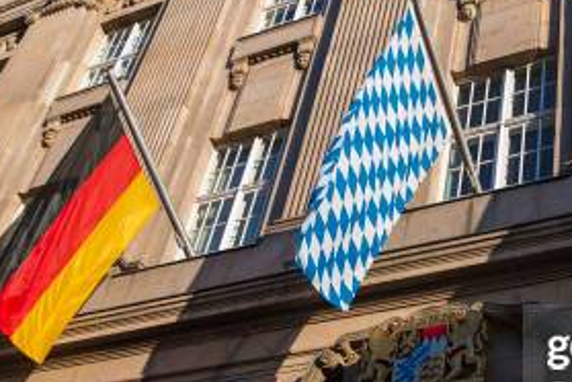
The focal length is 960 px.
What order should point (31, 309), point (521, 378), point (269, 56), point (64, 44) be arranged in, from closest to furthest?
point (521, 378), point (31, 309), point (269, 56), point (64, 44)

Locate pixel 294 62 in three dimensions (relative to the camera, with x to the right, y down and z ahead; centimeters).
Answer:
(17, -233, 1775)

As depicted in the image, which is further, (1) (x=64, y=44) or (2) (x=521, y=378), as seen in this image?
(1) (x=64, y=44)

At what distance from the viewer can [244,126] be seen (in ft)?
56.3

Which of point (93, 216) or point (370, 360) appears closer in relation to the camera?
point (370, 360)

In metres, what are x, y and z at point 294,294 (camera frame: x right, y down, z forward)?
(0.11, 1.32, 12.30)

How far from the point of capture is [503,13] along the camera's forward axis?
15.4m

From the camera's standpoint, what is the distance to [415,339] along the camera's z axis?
10647 mm

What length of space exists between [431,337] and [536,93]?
17.5 feet

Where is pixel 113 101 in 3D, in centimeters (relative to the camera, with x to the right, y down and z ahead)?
(-248, -129, 1455)

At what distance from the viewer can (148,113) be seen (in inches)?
726

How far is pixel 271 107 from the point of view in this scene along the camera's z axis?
17.1 meters

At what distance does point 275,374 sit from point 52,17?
15.2 metres

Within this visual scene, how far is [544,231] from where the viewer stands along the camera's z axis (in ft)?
35.0

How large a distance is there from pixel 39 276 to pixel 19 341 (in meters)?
1.00

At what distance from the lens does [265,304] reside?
41.1ft

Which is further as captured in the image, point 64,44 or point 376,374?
point 64,44

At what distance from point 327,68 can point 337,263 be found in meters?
6.86

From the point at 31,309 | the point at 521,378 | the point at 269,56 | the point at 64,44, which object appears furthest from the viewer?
the point at 64,44

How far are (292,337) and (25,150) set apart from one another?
34.8 ft

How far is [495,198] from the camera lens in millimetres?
11937

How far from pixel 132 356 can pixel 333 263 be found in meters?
4.96

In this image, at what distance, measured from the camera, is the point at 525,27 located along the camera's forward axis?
14.8 meters
